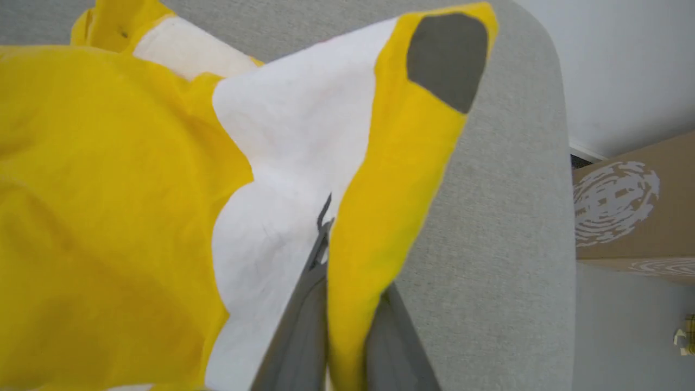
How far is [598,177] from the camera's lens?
65.1 centimetres

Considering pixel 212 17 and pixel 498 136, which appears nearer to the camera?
pixel 212 17

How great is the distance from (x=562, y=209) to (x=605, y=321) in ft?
2.167

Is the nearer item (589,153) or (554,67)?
(554,67)

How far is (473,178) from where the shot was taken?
228 millimetres

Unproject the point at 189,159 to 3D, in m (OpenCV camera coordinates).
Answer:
(-0.081, -0.029, 0.134)

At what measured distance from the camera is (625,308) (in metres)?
0.682

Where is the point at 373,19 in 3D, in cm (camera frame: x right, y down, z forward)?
(2.2, -17.3, 23.3)

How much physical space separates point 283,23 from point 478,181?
19.9cm

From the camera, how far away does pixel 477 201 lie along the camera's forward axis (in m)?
0.223

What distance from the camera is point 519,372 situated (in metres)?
0.200

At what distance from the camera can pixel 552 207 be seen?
0.250m

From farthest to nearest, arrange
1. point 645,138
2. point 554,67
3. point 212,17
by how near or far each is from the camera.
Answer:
point 645,138, point 554,67, point 212,17

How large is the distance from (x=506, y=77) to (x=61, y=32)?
363 millimetres

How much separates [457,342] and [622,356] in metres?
0.802

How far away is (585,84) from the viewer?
0.466 m

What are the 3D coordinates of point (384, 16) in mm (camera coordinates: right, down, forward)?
(32, -182, 240)

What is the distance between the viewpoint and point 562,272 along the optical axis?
233 millimetres

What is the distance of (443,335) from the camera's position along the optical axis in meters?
0.186

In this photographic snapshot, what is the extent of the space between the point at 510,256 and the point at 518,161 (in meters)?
0.096

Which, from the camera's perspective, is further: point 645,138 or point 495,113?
point 645,138

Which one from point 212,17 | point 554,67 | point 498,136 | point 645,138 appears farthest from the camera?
point 645,138

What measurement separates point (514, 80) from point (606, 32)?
26.8 centimetres
